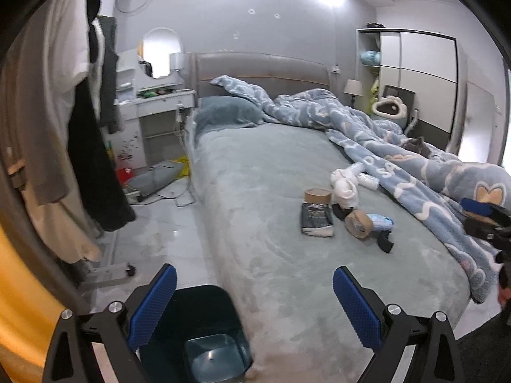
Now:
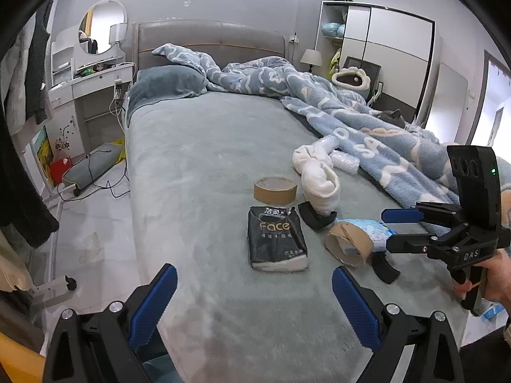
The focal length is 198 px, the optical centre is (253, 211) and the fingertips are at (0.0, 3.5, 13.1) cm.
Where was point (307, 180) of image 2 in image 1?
[336, 189]
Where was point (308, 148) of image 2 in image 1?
[341, 171]
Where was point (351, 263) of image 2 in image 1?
[360, 236]
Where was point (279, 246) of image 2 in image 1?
[317, 222]
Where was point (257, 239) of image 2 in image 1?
[305, 218]
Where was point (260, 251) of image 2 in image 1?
[307, 223]
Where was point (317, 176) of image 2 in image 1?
[342, 186]
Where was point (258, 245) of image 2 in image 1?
[306, 221]
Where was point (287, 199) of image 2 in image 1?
[324, 201]
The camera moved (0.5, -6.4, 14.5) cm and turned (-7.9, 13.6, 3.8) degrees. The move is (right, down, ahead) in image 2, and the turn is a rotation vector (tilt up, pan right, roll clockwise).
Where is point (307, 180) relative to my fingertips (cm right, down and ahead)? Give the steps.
In image 1: (336, 189)
Lens distortion: too large to triangulate
Depth ≈ 22.0 cm
Right of the camera ≈ 6.1 cm
Down from the camera ≈ -3.6 cm
From the fingertips = (right, down, depth) - fingertips = (6.1, -3.6, 22.0) - (0.0, 3.5, 13.1) = (6.1, -7.1, 8.9) cm
Between the fingers? no
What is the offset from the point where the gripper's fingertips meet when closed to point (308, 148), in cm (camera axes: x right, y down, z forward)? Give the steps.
In image 1: (341, 171)
Lens distortion: too large to triangulate
Depth ≈ 31.0 cm
Right of the camera ≈ 9.2 cm
Down from the camera ≈ -10.5 cm
From the fingertips = (right, down, depth) - fingertips = (9.2, -10.5, 31.0) - (0.0, 3.5, 13.1) = (9.2, -14.0, 17.9) cm
Between the fingers? no
